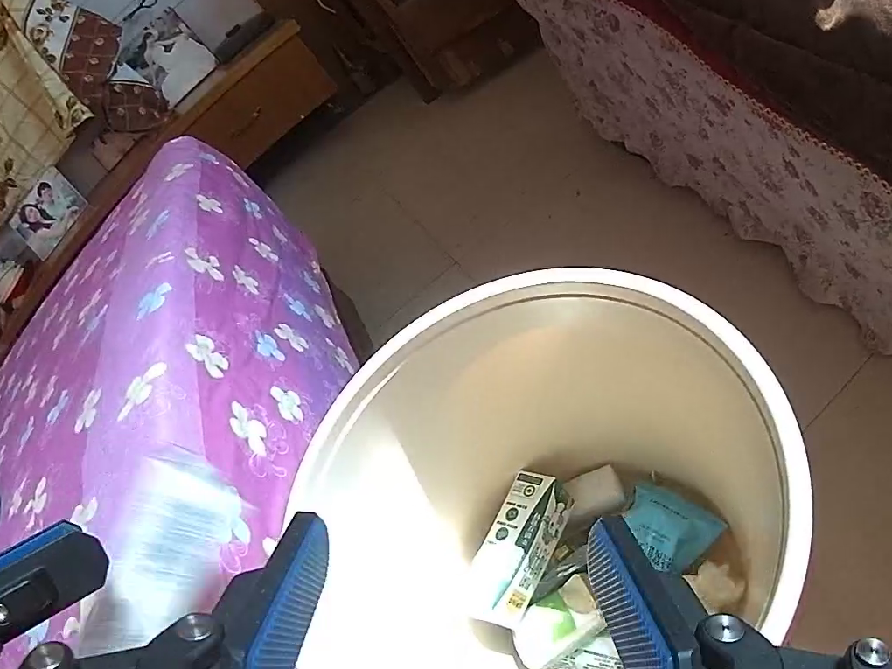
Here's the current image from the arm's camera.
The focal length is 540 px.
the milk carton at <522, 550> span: 12.3 centimetres
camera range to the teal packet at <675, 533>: 38.4 centimetres
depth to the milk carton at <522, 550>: 38.4 centimetres
